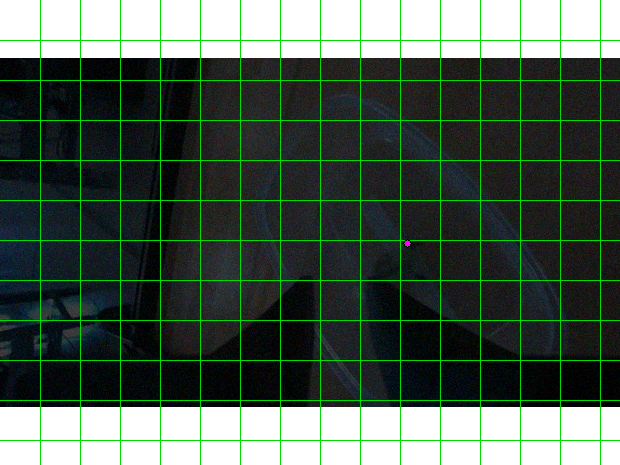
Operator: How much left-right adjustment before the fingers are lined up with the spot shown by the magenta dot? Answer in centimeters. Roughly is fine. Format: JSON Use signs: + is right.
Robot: {"right_cm": 4}
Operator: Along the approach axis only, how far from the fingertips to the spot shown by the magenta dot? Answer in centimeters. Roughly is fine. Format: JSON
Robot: {"result_cm": 6}
